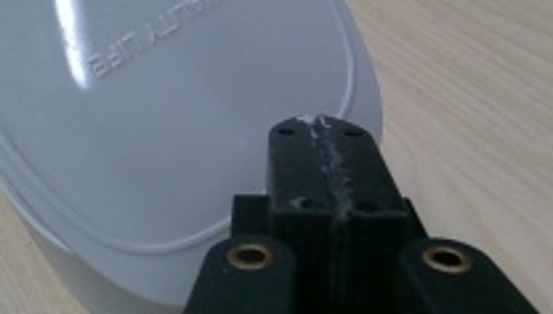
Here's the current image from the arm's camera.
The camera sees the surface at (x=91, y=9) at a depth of 12.1 cm.
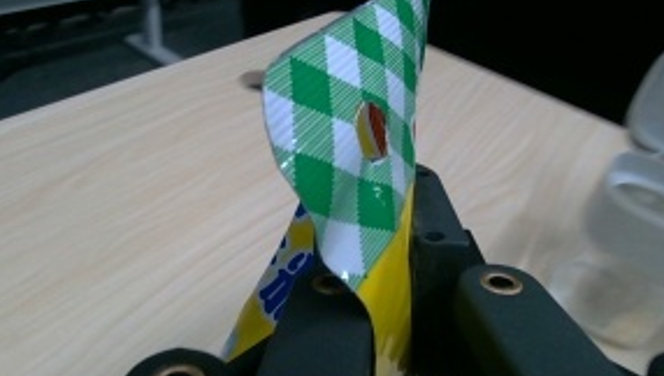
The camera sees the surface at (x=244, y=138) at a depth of 45.5 cm.
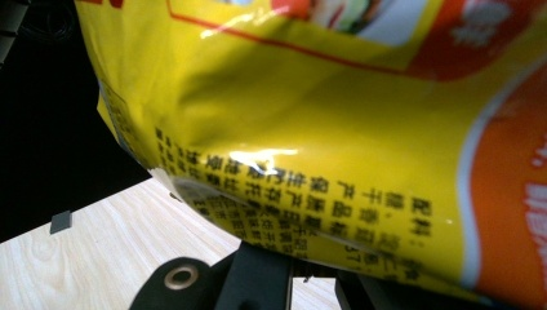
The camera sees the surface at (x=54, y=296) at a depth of 25.3 cm.
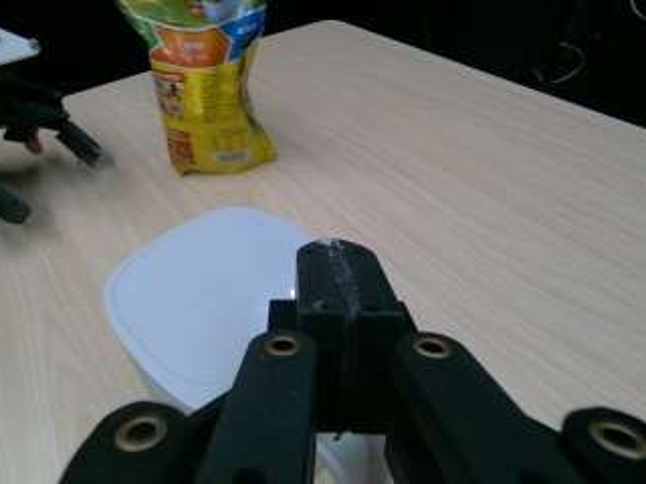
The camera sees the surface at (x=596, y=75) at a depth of 146.8 cm.
